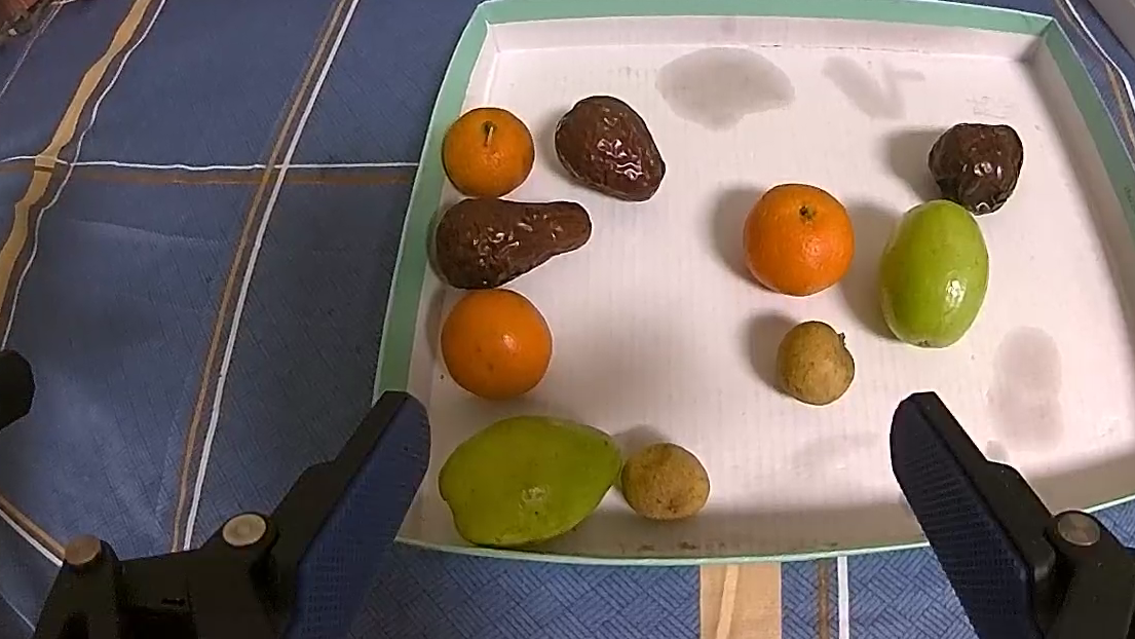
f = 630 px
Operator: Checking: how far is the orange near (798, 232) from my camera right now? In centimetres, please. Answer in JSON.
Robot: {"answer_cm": 20.1}
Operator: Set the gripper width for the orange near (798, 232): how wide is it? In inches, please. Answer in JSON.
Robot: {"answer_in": 1.4}
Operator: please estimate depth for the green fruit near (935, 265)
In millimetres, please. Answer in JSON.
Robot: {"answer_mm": 189}
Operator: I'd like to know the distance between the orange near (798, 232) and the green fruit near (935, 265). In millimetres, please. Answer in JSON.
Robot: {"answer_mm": 47}
